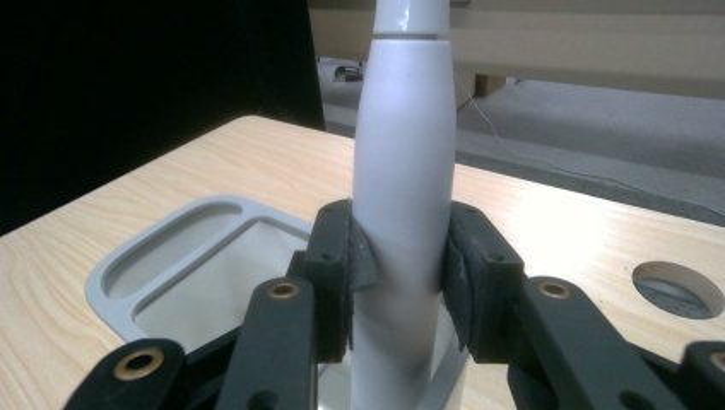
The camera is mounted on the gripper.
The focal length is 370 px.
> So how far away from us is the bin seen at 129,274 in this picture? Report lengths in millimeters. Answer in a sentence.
The bin seen at 129,274 appears at a camera distance of 161 millimeters.
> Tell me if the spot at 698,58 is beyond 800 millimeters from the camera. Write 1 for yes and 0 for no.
1
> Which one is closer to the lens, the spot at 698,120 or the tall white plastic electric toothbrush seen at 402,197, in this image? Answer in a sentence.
Of the spot at 698,120 and the tall white plastic electric toothbrush seen at 402,197, the camera is closer to the tall white plastic electric toothbrush seen at 402,197.
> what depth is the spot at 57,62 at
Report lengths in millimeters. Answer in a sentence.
Looking through the camera, the spot at 57,62 is about 726 millimeters away.
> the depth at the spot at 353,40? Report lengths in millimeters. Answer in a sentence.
Relative to the camera, the spot at 353,40 sits at a depth of 1694 millimeters.
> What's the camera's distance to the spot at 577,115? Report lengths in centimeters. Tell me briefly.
The depth of the spot at 577,115 is 180.0 centimeters.
